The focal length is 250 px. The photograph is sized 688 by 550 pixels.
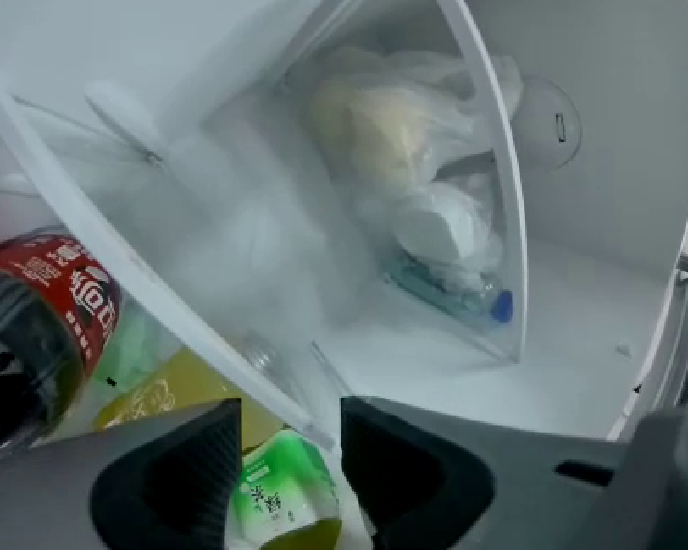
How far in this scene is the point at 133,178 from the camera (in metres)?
0.244

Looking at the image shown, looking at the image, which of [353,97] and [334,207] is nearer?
[353,97]

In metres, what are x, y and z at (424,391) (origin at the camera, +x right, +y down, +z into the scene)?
(0.111, 0.155, 0.326)

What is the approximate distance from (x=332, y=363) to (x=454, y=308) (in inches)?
8.40

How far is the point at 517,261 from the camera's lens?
0.212 metres

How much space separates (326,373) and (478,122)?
0.411 m

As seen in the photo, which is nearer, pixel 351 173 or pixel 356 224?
pixel 351 173

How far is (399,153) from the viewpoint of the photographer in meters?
0.251

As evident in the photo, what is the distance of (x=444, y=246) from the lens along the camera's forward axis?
11.53 inches

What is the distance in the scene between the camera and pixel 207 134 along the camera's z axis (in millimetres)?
281

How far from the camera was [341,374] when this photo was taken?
0.399m

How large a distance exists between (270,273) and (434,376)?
11.20 inches

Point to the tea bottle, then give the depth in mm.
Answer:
(295, 508), 182 mm

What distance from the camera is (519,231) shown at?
0.190 m

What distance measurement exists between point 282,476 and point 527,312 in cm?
35.8

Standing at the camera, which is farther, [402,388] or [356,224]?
[356,224]

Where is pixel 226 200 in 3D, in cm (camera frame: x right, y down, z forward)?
(-16.0, -10.5, 32.2)

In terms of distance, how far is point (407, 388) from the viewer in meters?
0.340
